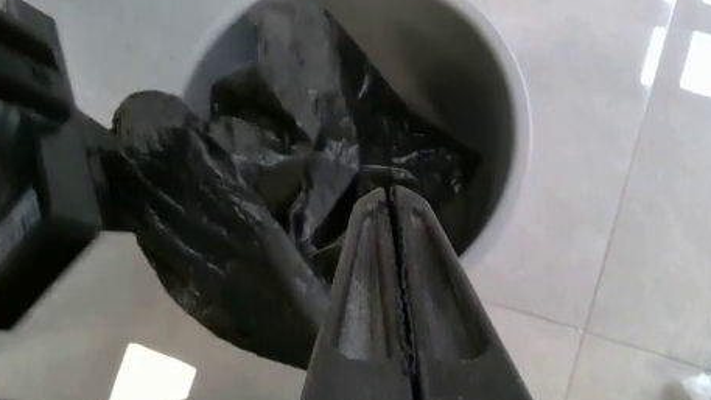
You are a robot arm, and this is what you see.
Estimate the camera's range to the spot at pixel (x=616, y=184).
~55.0 cm.
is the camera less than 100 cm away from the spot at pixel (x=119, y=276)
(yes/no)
Yes.
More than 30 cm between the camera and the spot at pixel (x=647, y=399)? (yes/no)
Yes.
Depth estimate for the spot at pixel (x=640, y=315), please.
~51.6 cm.
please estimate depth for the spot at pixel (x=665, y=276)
~52.1 cm.
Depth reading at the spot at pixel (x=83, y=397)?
~53.7 cm.
